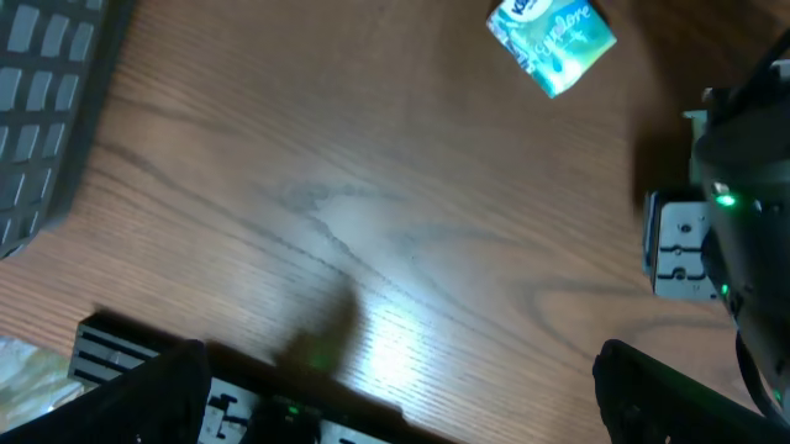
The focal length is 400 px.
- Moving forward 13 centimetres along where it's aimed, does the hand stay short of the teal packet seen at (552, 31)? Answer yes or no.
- Yes.
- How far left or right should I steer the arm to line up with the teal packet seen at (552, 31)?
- Right 4.1 inches.
